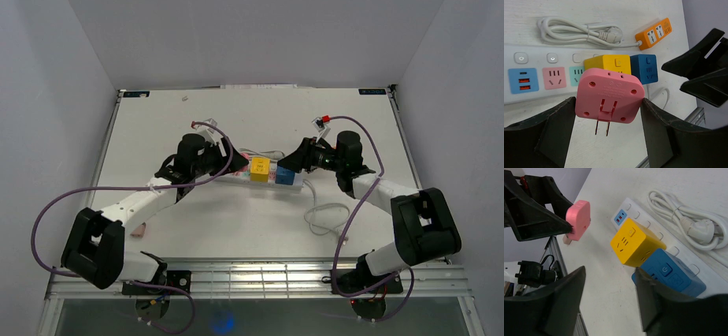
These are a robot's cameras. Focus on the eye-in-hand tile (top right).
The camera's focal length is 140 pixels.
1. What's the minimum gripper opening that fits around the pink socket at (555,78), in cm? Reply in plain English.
The physical width of the pink socket at (555,78) comes out to 3.3 cm.
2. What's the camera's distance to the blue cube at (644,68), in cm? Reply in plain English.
The estimated depth of the blue cube at (644,68) from the camera is 26.7 cm.
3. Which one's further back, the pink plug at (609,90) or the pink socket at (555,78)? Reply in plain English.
Of the pink plug at (609,90) and the pink socket at (555,78), the one farther from the camera is the pink socket.
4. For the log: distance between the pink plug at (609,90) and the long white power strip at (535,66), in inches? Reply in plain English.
Between the pink plug at (609,90) and the long white power strip at (535,66), the distance is 5.3 in.
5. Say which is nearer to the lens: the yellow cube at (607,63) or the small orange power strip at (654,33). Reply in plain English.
In the depth comparison of the yellow cube at (607,63) and the small orange power strip at (654,33), the closer one is the yellow cube.
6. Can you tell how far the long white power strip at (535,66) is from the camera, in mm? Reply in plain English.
In this image, the depth of the long white power strip at (535,66) is roughly 199 mm.
